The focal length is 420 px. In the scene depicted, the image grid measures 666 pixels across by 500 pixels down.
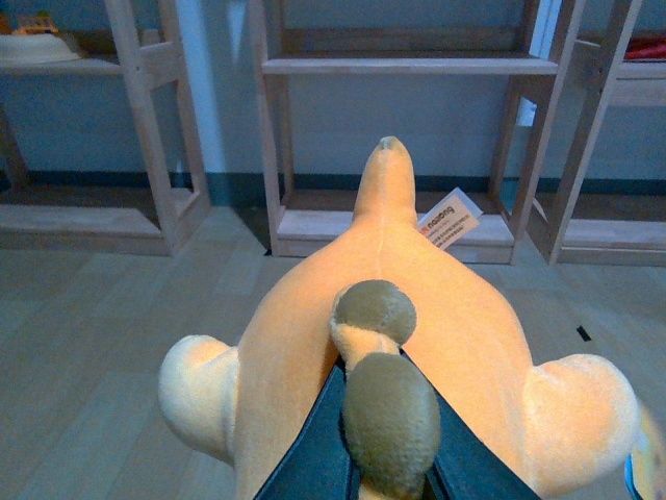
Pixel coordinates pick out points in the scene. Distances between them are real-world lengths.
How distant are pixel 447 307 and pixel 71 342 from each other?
0.932 metres

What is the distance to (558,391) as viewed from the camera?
0.444 ft

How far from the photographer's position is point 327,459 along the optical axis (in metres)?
0.061

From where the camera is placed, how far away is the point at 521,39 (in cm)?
111.3

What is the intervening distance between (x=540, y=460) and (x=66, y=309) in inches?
41.00

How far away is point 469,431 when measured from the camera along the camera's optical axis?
67mm

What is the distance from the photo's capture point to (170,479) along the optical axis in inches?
24.10

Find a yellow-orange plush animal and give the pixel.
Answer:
(386,260)

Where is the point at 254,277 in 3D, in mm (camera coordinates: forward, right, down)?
(1038, -198, 59)

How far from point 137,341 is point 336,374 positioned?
0.875 metres

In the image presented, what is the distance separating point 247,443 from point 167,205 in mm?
1091

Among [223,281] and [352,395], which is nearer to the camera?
[352,395]

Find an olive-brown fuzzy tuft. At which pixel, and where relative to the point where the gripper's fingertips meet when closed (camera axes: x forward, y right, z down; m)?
(388, 418), offset (-0.037, 0.001, 0.003)

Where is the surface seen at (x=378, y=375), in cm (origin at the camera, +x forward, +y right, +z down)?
(7.0, 0.8, 2.0)

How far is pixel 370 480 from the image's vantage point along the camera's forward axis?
62mm

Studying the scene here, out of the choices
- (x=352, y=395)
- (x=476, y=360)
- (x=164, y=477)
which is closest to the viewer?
(x=352, y=395)

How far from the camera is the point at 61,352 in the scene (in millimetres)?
821

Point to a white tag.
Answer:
[450, 220]

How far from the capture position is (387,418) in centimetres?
6.4

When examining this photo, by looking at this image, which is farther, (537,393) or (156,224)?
(156,224)
